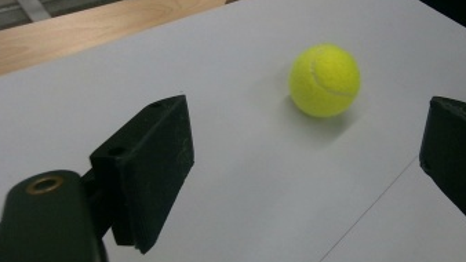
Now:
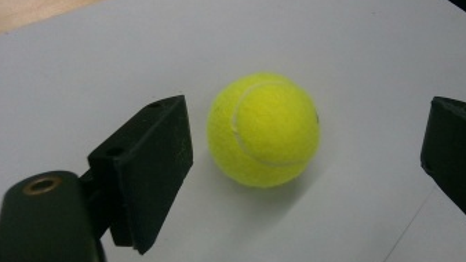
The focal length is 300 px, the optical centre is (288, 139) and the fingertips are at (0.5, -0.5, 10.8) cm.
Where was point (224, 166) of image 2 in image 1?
[301, 97]
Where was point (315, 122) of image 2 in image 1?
[358, 73]
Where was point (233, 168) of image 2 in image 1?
[307, 98]
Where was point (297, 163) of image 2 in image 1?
[348, 95]
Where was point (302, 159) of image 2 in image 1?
[351, 93]
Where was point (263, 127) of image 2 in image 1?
[329, 68]
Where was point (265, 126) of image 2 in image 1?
[330, 68]
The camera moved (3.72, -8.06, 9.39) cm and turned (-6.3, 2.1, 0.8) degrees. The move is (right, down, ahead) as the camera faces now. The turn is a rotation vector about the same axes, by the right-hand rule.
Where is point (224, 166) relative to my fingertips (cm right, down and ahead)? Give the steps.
Same point in image 1: (301, 97)
Lens distortion: small
Without the rotation = (301, 97) rotated by (6.3, -2.1, -0.8) degrees = (289, 63)
Disparity in y = 63 − 166 = -103 px
Pixels from centre = 63 − 139 = -76 px
Depth = (focal length × move down − pixels from centre × move ahead) ÷ disparity = (300 × (-8.06) − (-76) × 9.39) ÷ (-103) = (-2418 − (-713.64)) ÷ (-103) = -1704.36 ÷ (-103) = 16.5 cm
Right of the camera = (x − centre x) × depth ÷ focal length = (224 − 288) × 16.5 ÷ 300 = -3.5 cm
Down from the camera = (y − centre y) × depth ÷ focal length = (166 − 139) × 16.5 ÷ 300 = 1.5 cm
Offset = (right, down, depth) − fingertips = (-3.5, 1.5, 16.5) − (0.5, -0.5, 10.8) = (-4.0, 2.0, 5.7) cm
If I closed now, would that point be between the fingertips? no
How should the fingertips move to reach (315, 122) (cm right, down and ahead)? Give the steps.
Same point in image 1: (358, 73)
Lens distortion: small
Without the rotation = (358, 73) rotated by (6.3, -2.1, -0.8) degrees = (347, 37)
Disparity in y = 37 − 122 = -85 px
Pixels from centre = 37 − 139 = -102 px
Depth = (focal length × move down − pixels from centre × move ahead) ÷ disparity = (300 × (-8.06) − (-102) × 9.39) ÷ (-85) = (-2418 − (-957.78)) ÷ (-85) = -1460.22 ÷ (-85) = 17.2 cm
Right of the camera = (x − centre x) × depth ÷ focal length = (315 − 288) × 17.2 ÷ 300 = 1.5 cm
Down from the camera = (y − centre y) × depth ÷ focal length = (122 − 139) × 17.2 ÷ 300 = -1.0 cm
Offset = (right, down, depth) − fingertips = (1.5, -1.0, 17.2) − (0.5, -0.5, 10.8) = (1.0, -0.5, 6.4) cm
If I closed now, would that point be between the fingertips? no
